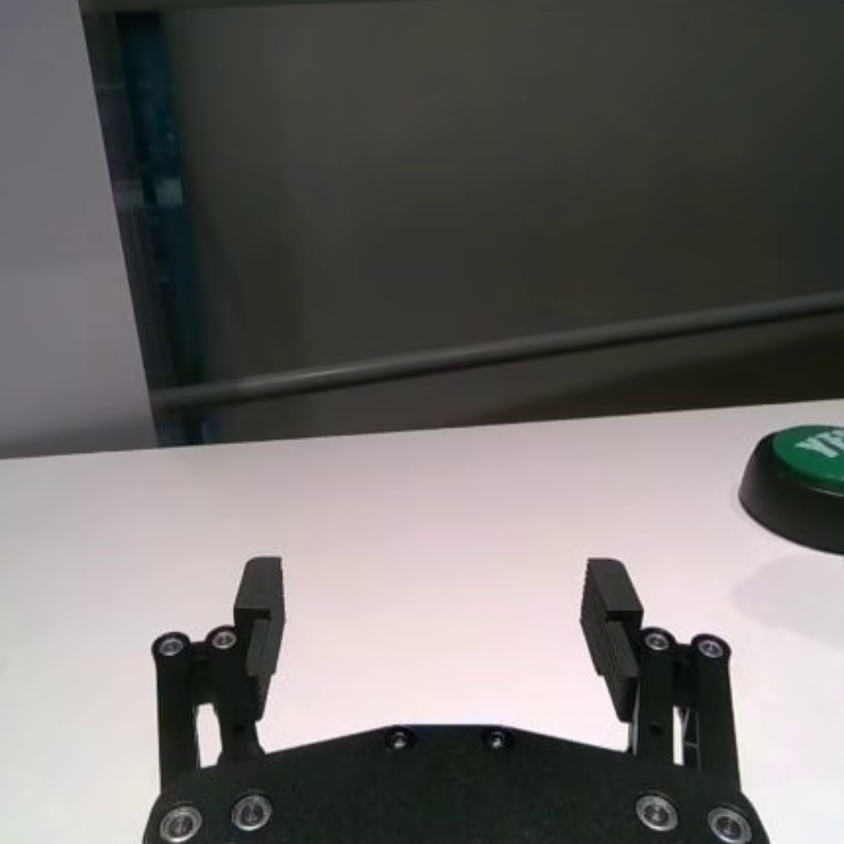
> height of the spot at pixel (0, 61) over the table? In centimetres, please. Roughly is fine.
24 centimeters.
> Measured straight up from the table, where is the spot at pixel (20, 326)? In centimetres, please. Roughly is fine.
9 centimeters.
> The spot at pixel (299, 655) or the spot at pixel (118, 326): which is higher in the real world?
The spot at pixel (118, 326).
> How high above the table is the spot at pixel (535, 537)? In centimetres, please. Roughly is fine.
0 centimeters.
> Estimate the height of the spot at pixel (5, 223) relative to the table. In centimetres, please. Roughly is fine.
15 centimeters.
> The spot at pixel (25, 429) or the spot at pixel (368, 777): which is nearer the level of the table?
The spot at pixel (25, 429).
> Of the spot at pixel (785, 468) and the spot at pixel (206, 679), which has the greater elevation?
The spot at pixel (206, 679).
